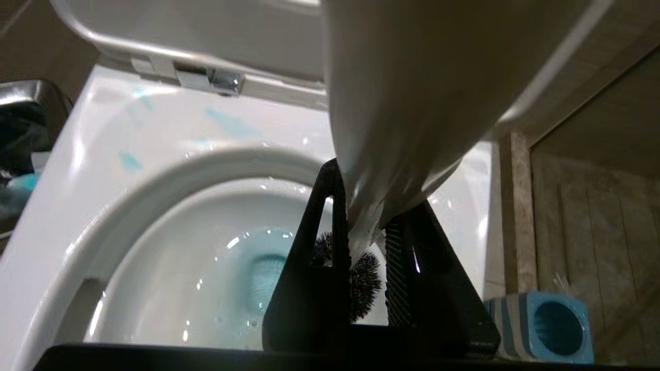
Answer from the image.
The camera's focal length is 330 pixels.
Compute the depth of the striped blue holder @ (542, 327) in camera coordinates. 20.1 in
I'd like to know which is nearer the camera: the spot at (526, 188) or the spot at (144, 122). the spot at (144, 122)
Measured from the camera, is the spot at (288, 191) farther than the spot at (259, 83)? yes
